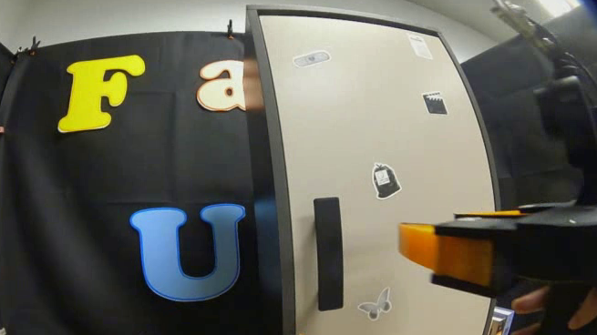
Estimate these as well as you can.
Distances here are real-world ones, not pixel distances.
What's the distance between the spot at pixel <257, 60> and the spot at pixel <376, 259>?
about 347 mm
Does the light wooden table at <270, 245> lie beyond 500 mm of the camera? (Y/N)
not in the image
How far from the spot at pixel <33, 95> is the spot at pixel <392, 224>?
about 1058 mm
